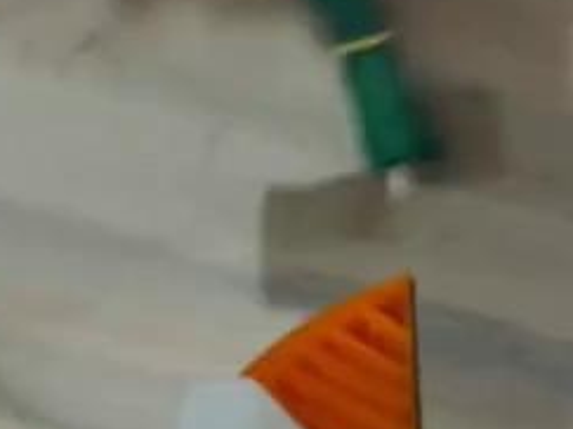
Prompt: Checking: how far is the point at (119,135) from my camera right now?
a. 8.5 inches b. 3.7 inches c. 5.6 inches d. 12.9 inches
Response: d

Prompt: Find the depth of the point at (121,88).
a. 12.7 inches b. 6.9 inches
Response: a

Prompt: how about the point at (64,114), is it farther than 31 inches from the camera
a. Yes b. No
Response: b

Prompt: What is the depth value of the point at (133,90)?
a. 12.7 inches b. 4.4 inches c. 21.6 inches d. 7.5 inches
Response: a

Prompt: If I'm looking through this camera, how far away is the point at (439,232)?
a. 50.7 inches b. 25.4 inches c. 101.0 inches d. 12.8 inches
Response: d

